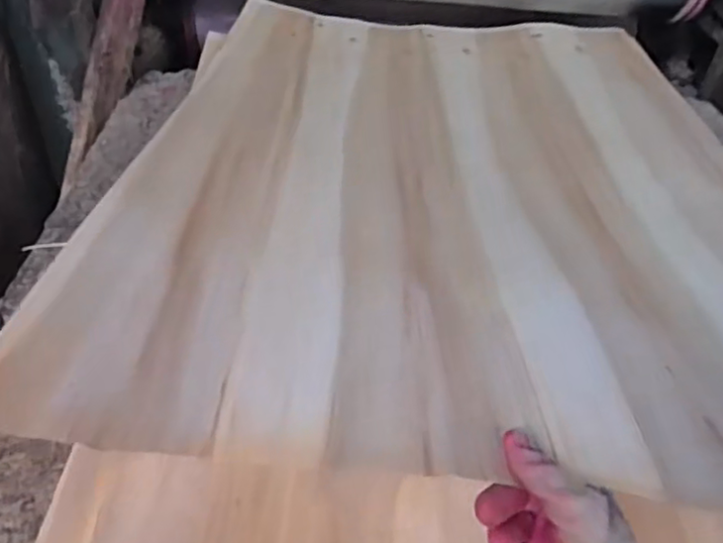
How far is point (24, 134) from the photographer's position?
1457mm

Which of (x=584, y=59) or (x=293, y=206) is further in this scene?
(x=584, y=59)

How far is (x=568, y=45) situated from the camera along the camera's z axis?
133.3cm

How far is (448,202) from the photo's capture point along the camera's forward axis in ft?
2.727

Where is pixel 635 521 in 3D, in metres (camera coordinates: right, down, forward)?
(0.238, 0.218, 0.576)

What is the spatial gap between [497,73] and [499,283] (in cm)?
73.6

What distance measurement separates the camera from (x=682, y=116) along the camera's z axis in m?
1.111

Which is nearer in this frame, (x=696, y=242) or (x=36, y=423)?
(x=36, y=423)

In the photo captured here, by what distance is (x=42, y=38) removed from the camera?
4.006 ft

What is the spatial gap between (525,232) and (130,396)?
0.497 meters

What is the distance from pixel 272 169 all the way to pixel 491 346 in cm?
41.9

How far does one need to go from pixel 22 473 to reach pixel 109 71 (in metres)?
0.880

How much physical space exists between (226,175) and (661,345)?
0.521 metres

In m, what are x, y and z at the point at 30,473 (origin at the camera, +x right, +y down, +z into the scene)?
(-0.367, 0.223, 0.694)

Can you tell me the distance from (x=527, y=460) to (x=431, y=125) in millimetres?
723

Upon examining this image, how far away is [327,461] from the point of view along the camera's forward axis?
0.439 m

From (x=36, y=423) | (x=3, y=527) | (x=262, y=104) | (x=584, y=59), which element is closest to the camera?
(x=36, y=423)

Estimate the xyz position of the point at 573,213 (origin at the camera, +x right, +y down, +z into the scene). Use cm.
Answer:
(27.6, -7.6, 84.7)

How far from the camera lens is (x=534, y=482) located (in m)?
0.420

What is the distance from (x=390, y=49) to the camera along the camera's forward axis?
4.340 ft

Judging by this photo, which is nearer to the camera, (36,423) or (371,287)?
(36,423)

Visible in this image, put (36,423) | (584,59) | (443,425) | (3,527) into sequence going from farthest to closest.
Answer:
(584,59)
(3,527)
(443,425)
(36,423)

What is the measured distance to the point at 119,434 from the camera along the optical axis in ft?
1.419
